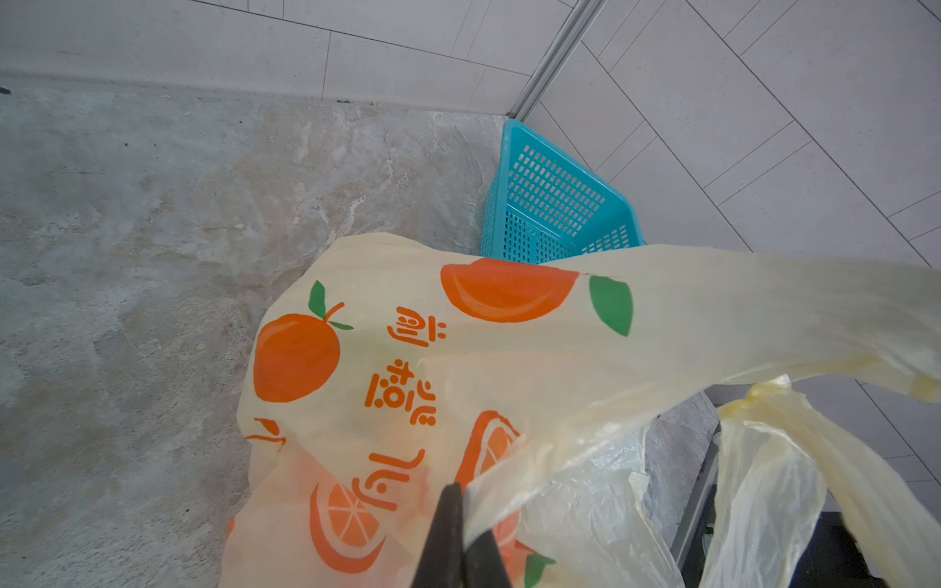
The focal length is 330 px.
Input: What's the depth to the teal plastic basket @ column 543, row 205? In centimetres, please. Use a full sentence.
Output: The range from the camera to the teal plastic basket @ column 543, row 205 is 58.4 centimeters.
